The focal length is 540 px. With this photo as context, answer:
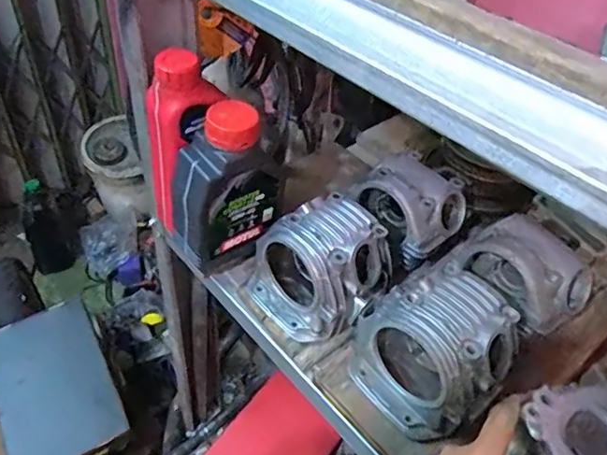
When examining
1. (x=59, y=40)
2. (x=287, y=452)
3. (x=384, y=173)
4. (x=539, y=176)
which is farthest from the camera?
(x=59, y=40)

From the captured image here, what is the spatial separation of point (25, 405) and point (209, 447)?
52.1cm

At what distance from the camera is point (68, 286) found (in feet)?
6.093

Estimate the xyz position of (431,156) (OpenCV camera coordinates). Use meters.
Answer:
(0.179, -0.101, 0.760)

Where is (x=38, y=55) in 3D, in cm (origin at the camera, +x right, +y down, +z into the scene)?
(-86.7, -56.5, 172.1)

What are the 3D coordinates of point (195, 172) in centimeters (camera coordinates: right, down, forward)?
(-10.7, -5.6, 53.5)

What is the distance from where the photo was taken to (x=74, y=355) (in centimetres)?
131.6

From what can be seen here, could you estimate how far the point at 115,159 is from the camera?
1867 mm

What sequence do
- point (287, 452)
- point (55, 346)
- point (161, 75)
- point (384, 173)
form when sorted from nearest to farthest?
point (161, 75) → point (384, 173) → point (287, 452) → point (55, 346)

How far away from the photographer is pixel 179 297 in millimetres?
857

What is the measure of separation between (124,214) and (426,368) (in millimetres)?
1651

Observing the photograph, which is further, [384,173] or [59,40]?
[59,40]

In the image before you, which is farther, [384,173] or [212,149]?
[384,173]

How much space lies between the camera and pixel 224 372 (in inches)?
45.55

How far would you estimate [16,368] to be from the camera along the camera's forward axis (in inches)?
48.85

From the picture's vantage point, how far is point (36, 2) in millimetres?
1537

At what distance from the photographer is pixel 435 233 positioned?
63.1cm

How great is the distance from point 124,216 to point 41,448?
2.956ft

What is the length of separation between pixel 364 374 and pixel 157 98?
33.9 centimetres

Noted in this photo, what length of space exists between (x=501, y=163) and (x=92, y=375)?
1.321 metres

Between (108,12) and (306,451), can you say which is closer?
(306,451)

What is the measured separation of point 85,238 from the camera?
1856 millimetres

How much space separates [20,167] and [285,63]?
1.761 meters
